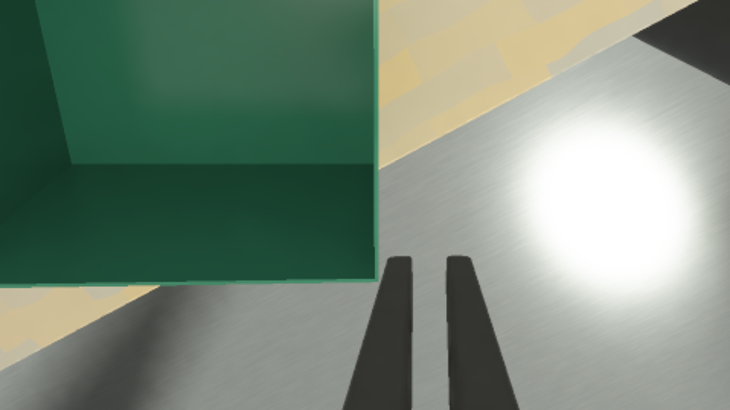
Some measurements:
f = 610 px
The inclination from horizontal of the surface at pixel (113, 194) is 90 degrees.
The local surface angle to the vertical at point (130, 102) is 90 degrees.
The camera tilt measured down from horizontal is 63 degrees.
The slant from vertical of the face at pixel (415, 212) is 90 degrees.
